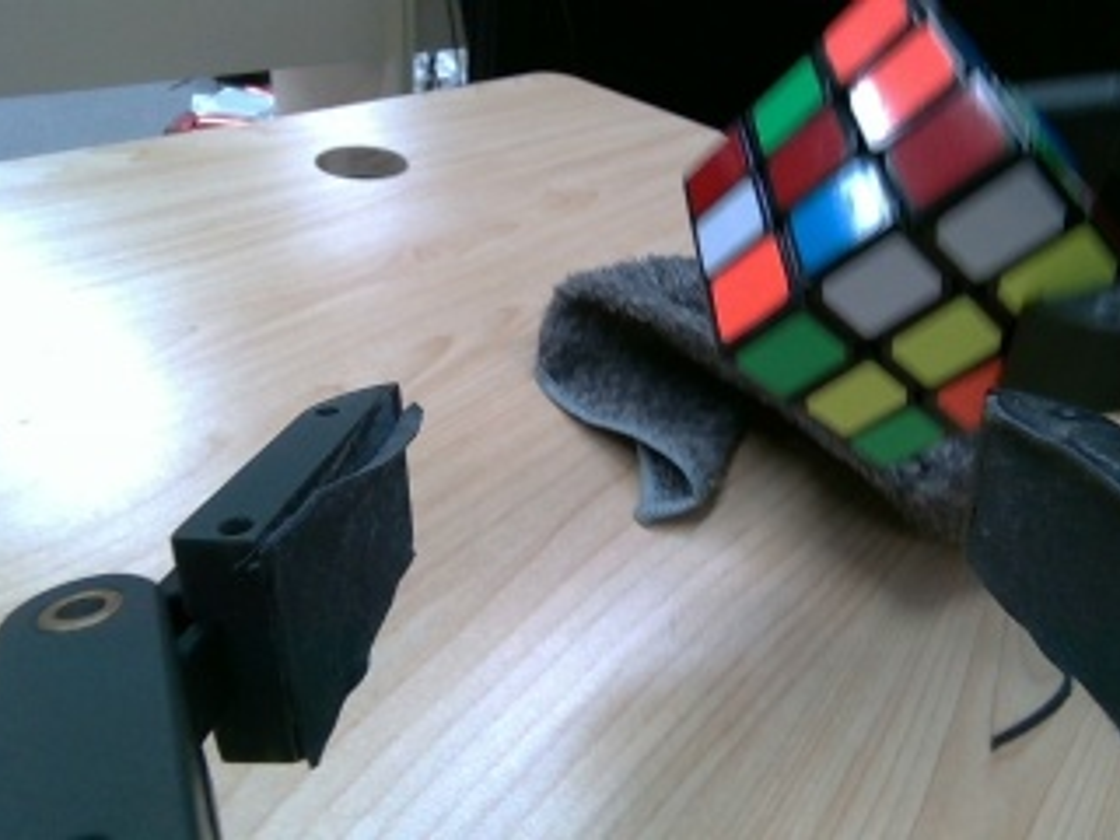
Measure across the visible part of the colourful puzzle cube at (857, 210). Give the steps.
Physical size ≈ 6.6 cm
Endpoints: (751, 108), (1003, 351)
Apparent size = √((1003 − 751)² + (351 − 108)²) = 350 px
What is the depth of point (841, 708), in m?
0.188
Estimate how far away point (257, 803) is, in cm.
15.2
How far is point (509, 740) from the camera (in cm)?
17.1
